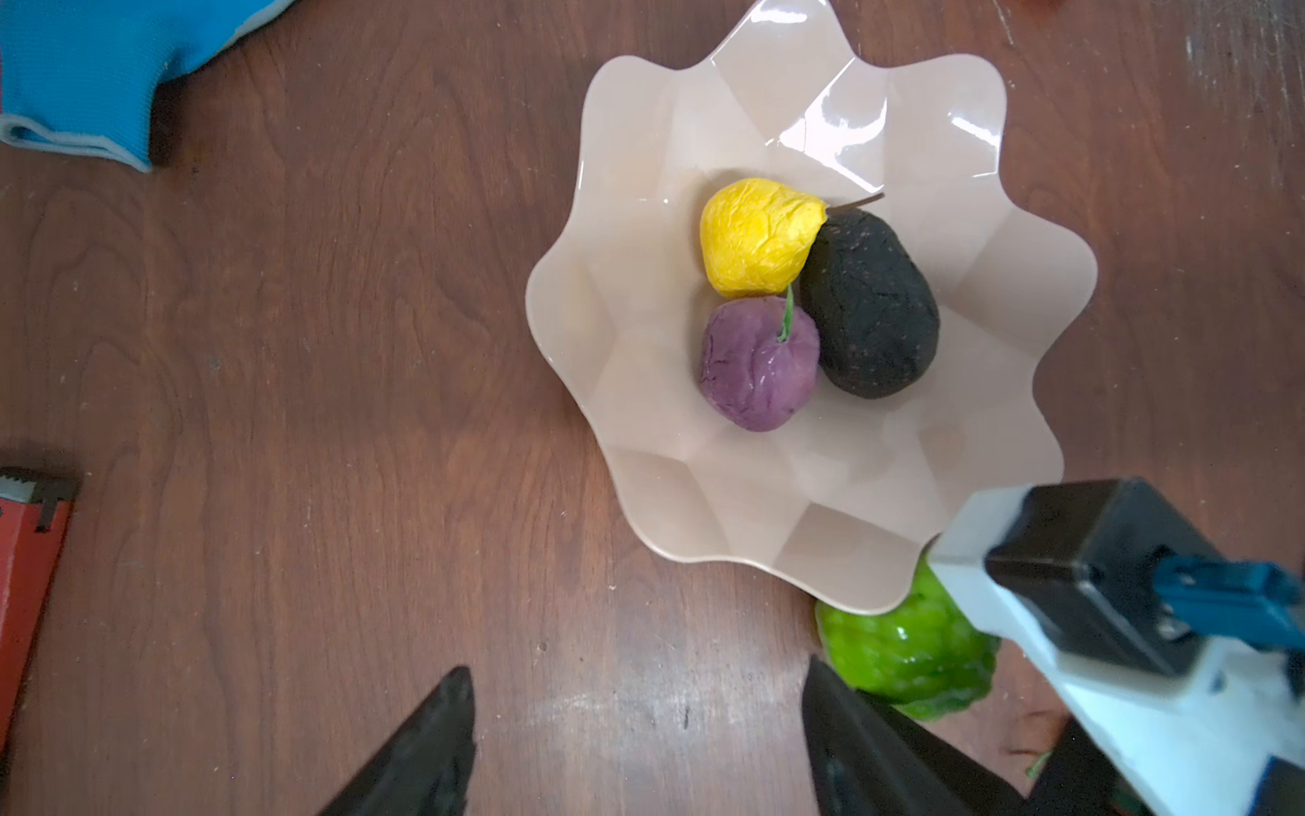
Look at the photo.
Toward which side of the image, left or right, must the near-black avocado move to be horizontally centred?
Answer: left
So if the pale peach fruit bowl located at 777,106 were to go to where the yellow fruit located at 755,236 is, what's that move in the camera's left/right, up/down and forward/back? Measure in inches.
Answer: left: 0.7 in, down: 2.8 in, back: 0.9 in
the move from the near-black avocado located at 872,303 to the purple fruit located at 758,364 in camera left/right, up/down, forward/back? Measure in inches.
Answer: left: 2.1 in, down: 1.1 in, back: 0.3 in
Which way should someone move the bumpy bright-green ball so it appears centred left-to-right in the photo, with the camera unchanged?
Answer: left
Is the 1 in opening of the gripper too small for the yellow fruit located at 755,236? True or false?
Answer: true
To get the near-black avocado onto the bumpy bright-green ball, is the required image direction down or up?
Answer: down
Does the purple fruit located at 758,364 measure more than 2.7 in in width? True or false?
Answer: false
